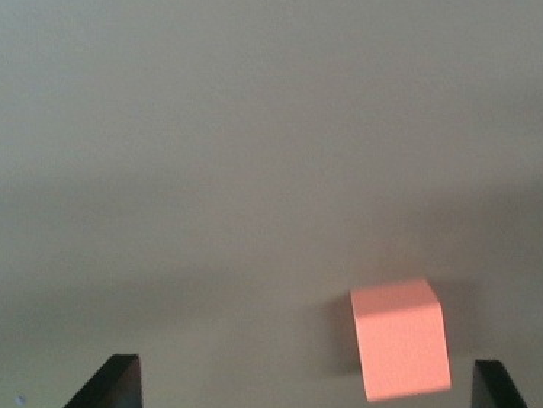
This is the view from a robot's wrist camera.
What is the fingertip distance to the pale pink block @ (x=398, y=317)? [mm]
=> 224
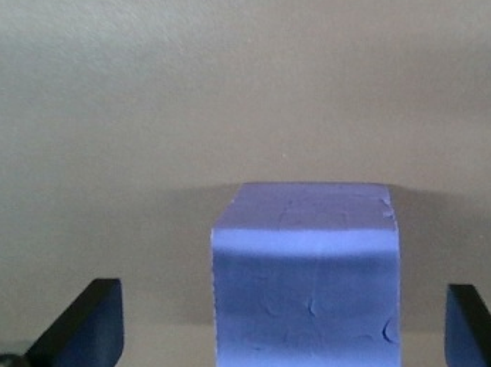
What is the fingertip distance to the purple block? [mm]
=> 18
